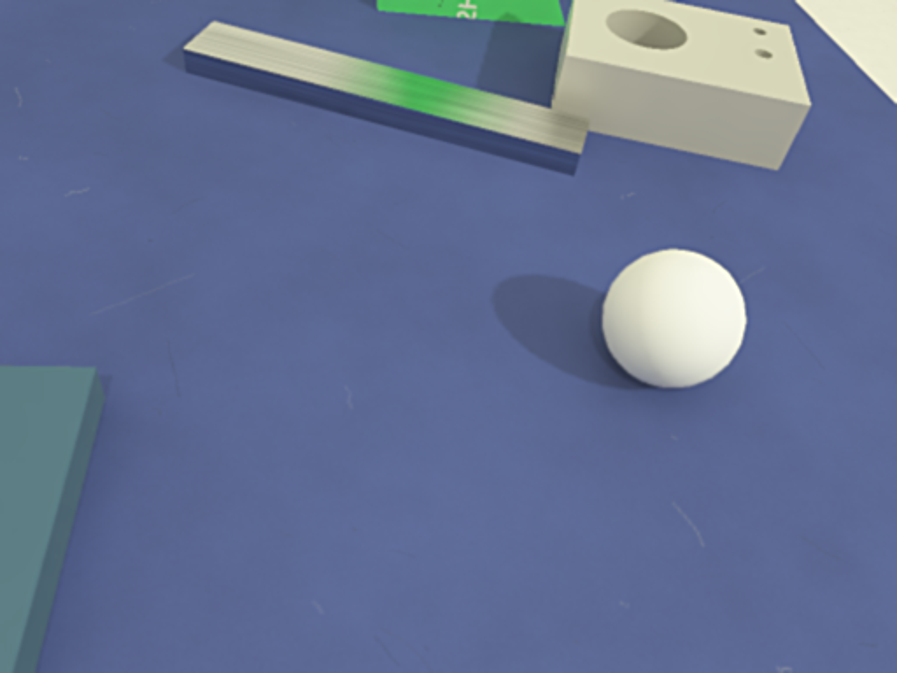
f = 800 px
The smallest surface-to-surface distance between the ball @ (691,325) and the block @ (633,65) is 10.1 centimetres.
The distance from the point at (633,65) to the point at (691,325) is 13.6 centimetres.
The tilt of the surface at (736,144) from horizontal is 90°.
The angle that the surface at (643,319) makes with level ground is 62°.
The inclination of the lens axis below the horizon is 46°.
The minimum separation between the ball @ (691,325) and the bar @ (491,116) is 7.2 centimetres.
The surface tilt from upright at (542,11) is 0°.
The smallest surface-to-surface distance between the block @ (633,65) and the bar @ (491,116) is 0.7 centimetres.
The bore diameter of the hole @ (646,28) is 3.3 centimetres.
